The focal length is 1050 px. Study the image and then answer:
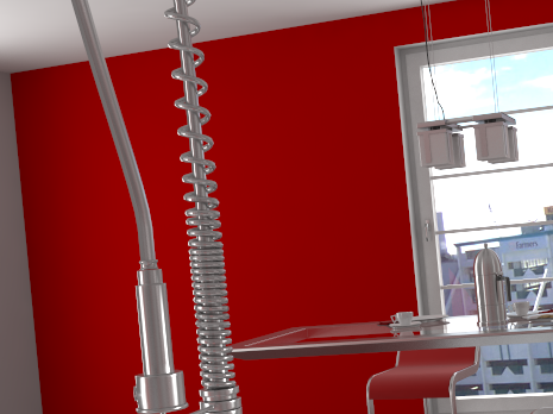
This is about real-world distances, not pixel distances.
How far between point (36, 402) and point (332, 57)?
2836 mm

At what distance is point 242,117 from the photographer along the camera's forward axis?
245 inches

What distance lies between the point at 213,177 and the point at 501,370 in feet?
6.60

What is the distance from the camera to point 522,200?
571 cm

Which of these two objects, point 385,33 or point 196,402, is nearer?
point 385,33

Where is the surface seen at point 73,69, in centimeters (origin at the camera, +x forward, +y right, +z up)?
(664, -124, 84)

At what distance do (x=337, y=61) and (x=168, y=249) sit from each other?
152cm

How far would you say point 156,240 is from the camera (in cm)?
642

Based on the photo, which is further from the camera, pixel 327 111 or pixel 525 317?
pixel 327 111

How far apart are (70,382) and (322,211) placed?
1981 mm

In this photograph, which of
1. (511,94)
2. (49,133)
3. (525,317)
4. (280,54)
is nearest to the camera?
(525,317)

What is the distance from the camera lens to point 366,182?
593cm

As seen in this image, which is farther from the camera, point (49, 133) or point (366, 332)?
point (49, 133)

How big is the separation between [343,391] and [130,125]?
2061mm

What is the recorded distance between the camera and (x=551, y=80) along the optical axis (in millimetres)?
5662

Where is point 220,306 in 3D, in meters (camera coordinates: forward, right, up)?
(1.04, -0.05, -0.10)

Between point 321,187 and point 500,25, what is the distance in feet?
4.37

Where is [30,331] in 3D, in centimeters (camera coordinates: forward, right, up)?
(670, -154, -78)

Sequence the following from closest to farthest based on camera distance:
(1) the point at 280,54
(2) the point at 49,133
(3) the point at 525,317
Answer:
(3) the point at 525,317 < (1) the point at 280,54 < (2) the point at 49,133

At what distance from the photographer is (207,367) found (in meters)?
1.04

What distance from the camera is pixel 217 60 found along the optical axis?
20.6 ft

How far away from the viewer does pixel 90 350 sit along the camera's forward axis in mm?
6593

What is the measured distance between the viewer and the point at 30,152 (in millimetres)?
6758
